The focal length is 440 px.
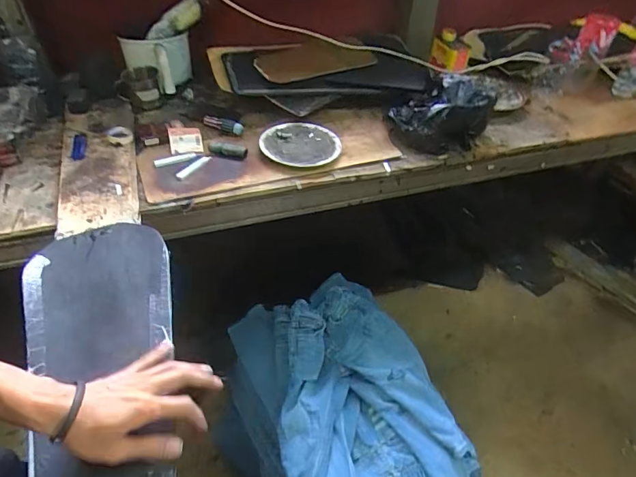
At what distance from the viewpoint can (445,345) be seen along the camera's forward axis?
152.6cm

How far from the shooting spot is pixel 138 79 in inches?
37.38

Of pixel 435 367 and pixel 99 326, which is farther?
pixel 435 367

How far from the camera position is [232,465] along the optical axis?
1222 mm

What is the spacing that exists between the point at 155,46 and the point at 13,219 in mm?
469

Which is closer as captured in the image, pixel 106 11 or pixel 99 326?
pixel 99 326

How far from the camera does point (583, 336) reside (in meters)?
1.554

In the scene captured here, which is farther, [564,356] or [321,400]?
[564,356]

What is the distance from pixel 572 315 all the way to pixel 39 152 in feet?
5.705

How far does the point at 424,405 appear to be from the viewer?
93.1 centimetres

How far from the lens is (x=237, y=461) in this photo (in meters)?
1.178

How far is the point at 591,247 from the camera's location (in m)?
1.849

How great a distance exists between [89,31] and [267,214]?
25.01 inches

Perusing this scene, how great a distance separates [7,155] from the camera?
2.727 ft

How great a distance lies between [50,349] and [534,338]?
1.494m

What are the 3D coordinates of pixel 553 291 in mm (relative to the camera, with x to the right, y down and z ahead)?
(926, 208, 1712)

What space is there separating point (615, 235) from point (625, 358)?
0.588 m

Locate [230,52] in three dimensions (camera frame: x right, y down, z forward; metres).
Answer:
(-0.214, -0.457, 1.070)

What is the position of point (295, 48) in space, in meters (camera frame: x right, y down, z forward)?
(-0.054, -0.461, 1.056)

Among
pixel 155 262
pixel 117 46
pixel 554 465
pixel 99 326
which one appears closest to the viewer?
pixel 99 326

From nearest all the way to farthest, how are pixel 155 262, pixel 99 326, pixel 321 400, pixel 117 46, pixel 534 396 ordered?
1. pixel 99 326
2. pixel 155 262
3. pixel 321 400
4. pixel 117 46
5. pixel 534 396

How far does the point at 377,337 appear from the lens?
39.31 inches

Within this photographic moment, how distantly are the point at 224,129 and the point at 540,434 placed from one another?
1.270 metres
